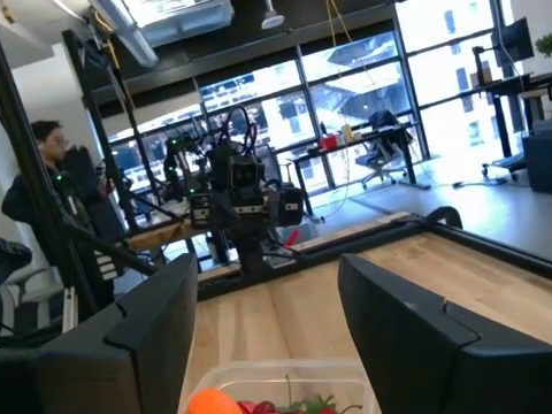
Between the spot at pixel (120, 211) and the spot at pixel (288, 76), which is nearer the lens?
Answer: the spot at pixel (120, 211)
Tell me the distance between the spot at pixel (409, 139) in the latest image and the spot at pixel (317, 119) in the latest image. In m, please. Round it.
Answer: ~1.1 metres
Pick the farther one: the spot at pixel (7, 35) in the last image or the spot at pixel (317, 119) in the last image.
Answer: the spot at pixel (317, 119) in the last image
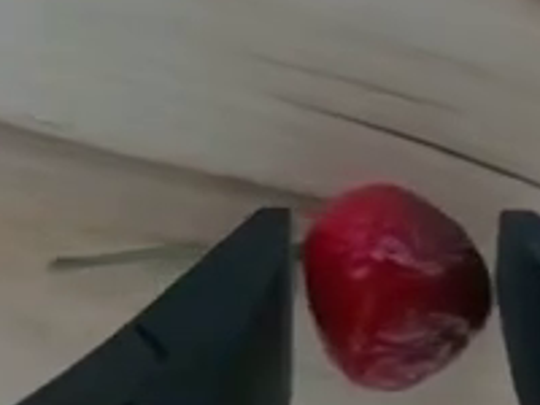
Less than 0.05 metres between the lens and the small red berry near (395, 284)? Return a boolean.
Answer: false
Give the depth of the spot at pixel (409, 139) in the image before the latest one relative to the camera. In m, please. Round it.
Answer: ~4.4 metres
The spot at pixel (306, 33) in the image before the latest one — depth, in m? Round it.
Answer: ~4.3 metres
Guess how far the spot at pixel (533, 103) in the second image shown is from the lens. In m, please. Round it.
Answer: ~0.1 metres
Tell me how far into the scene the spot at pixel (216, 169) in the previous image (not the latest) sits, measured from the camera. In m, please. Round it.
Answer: ~0.6 metres
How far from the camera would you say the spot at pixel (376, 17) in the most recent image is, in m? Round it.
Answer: ~0.1 metres
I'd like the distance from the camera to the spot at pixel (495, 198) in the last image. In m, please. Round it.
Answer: ~0.1 metres
